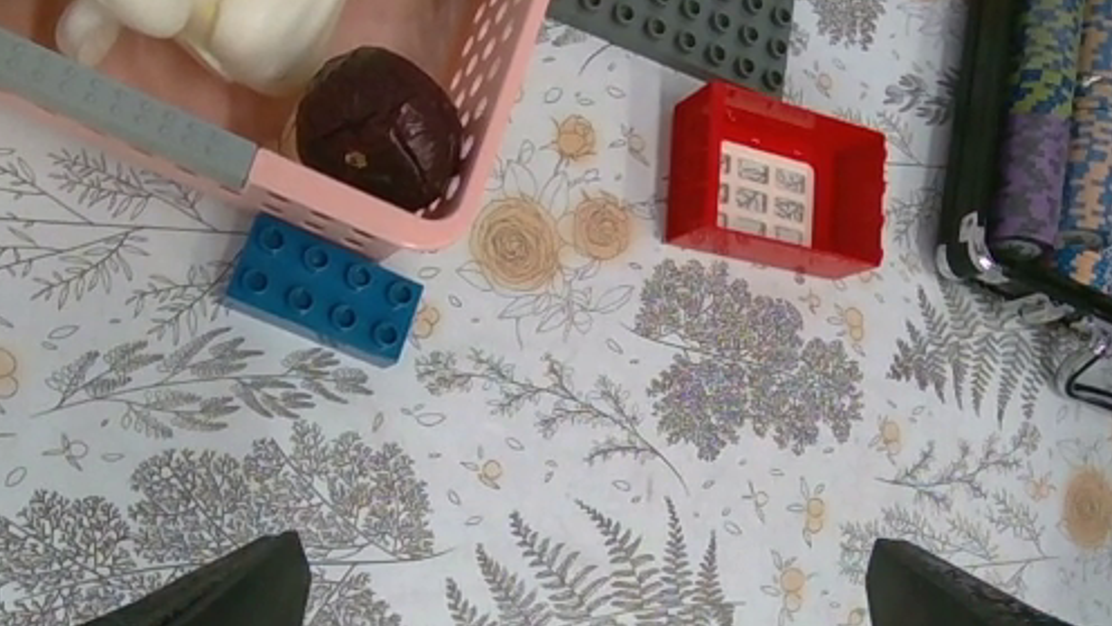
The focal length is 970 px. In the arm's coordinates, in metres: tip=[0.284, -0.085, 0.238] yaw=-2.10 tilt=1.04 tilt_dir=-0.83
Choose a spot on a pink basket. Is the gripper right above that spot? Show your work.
Pink basket: at (449, 7)
Going straight down, the gripper lands at: (308, 541)
Offset right in the picture: about 0.046 m
Offset up in the picture: about 0.212 m
Picture right, in the arm's axes = (cos(yaw), sin(yaw)) = (cos(-2.10), sin(-2.10)) = (-0.505, -0.863)
Picture up, in the arm's axes = (-sin(yaw), cos(yaw)) = (0.863, -0.505)
Move = offset right * picture right + offset up * picture up = 0.046 * (-0.505, -0.863) + 0.212 * (0.863, -0.505) = (0.160, -0.147) m
New position = tip + move = (0.284, -0.085) + (0.160, -0.147) = (0.444, -0.232) m
Distance to move = sqrt(0.160^2 + (-0.147)^2) = 0.217 m
Lined up (within 0.02 m)? 0.217 >= 0.02, so no
